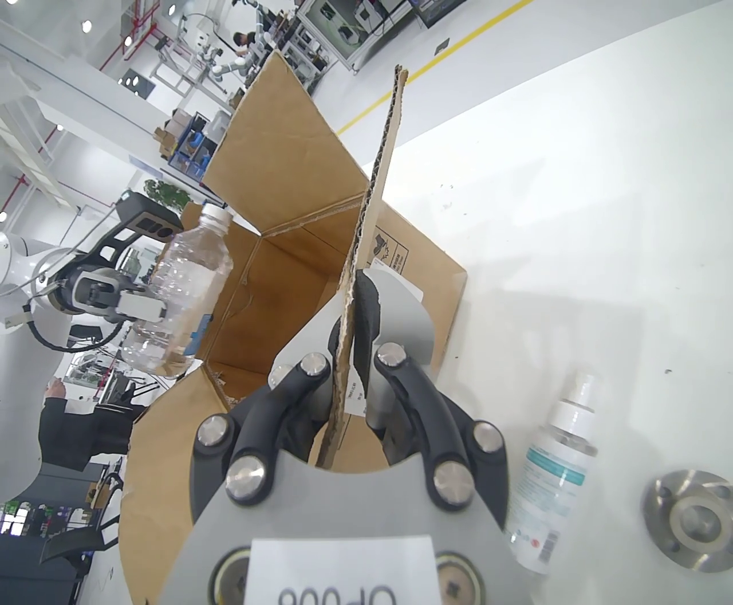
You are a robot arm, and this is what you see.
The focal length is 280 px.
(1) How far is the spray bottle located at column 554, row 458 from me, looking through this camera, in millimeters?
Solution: 172 millimeters.
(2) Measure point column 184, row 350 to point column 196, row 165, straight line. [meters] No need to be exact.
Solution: 6.67 meters.
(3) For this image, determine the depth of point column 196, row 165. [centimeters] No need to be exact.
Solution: 555 centimeters.
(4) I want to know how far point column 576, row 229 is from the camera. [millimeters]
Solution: 249 millimeters.
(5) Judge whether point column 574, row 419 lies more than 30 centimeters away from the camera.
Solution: No.
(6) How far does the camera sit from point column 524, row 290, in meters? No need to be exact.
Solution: 0.27 meters.
